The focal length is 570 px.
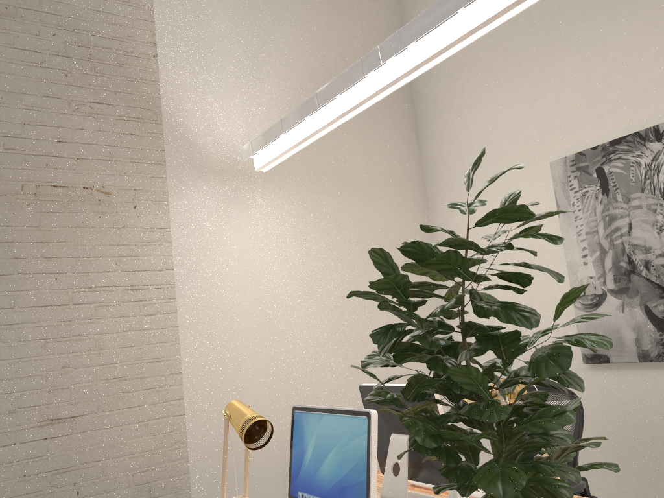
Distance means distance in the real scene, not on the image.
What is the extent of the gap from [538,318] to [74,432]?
7.91ft

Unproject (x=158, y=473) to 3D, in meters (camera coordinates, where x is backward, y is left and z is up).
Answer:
(-2.89, 0.87, -1.08)

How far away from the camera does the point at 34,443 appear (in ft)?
8.55

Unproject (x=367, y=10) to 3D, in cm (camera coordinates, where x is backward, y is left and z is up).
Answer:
(-430, -26, 185)

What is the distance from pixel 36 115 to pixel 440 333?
2521 millimetres

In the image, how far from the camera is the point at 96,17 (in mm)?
3112

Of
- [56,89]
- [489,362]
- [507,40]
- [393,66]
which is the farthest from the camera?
[507,40]

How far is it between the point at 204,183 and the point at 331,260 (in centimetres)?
95

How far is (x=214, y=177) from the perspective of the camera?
3346 millimetres

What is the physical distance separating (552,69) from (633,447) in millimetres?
2186

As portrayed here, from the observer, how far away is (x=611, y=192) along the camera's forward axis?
10.2 feet

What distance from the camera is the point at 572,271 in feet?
10.8

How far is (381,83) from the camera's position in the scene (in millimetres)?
2258

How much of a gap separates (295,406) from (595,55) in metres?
2.57

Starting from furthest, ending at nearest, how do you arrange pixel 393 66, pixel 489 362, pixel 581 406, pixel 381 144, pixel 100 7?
pixel 381 144
pixel 100 7
pixel 581 406
pixel 393 66
pixel 489 362

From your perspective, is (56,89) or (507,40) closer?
(56,89)

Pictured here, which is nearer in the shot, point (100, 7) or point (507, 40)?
point (100, 7)

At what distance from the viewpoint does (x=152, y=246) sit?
3.07 metres

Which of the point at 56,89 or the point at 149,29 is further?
the point at 149,29

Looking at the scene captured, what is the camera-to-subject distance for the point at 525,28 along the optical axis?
3576 millimetres

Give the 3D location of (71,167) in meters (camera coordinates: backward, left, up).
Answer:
(-2.90, 1.32, 0.46)

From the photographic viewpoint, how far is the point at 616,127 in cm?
312

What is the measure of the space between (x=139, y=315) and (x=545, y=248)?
2373 mm
